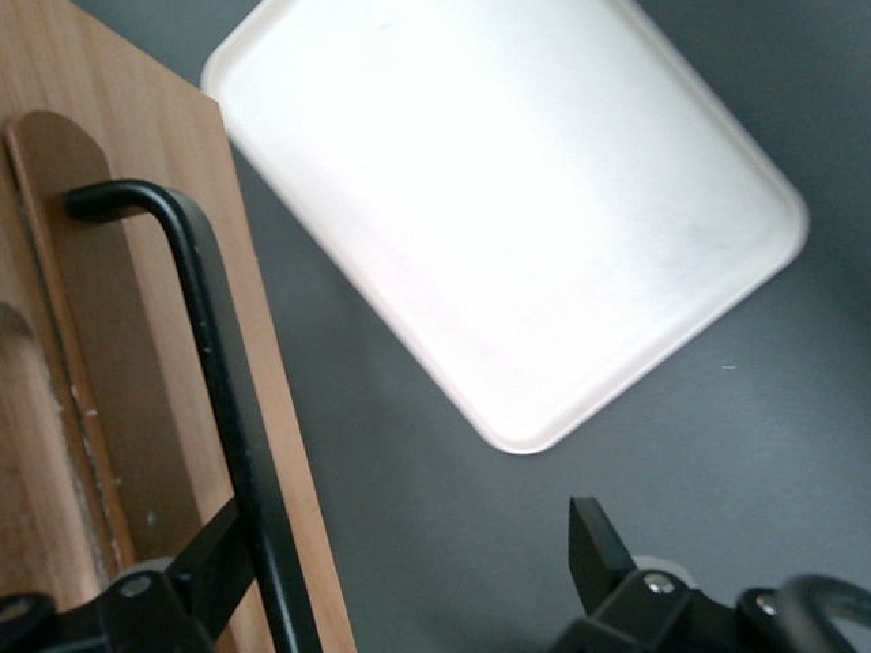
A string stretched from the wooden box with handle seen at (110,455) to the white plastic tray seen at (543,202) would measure 31.9 centimetres.
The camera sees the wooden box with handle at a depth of 12.9 centimetres.
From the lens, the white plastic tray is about 37.9 centimetres away.
